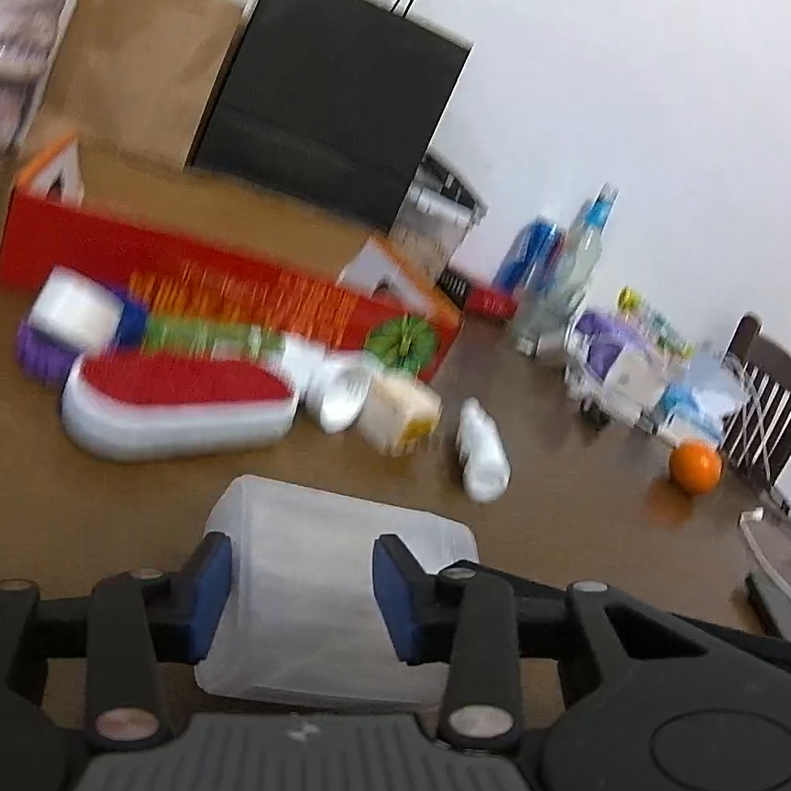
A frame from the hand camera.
Q1. If the gripper traveled in a straight line from the camera to each object, which trip would be shorter, the white cup or the orange @ <696, 467>?
A1. the white cup

Q2. Which way, left or right, should you tell someone standing behind the camera and facing the same way to turn so the orange @ <696, 467> is straight ahead?
A2. right

Q3. On a mirror-reversed display of this view, which side of the white bottle @ <482, 451> would the white cup show up on, left or right?
A3. right

Q4. Tap the white cup on its side nearest the white bottle @ <482, 451>. Does it scoot left or right as the camera sees it?
A4. left

